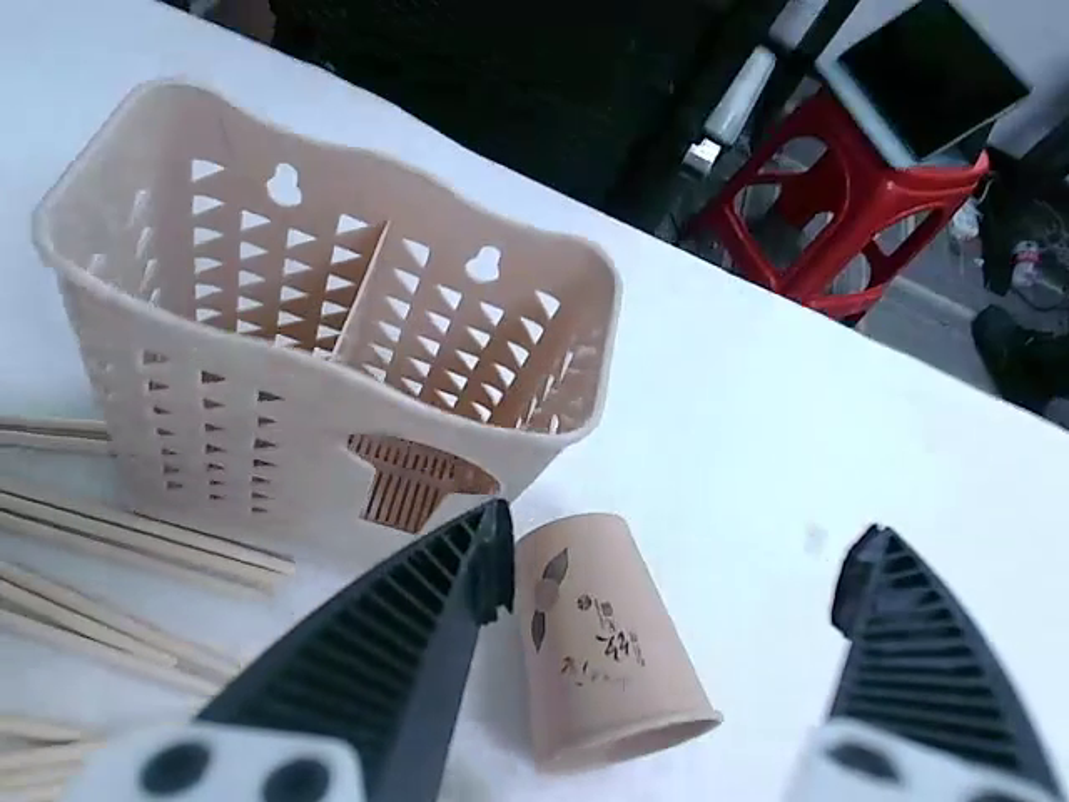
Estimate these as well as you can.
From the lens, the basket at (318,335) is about 33 centimetres away.
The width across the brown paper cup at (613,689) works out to 6 centimetres.
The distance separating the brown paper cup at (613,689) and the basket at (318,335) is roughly 19 centimetres.
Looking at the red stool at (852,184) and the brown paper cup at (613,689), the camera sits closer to the brown paper cup.
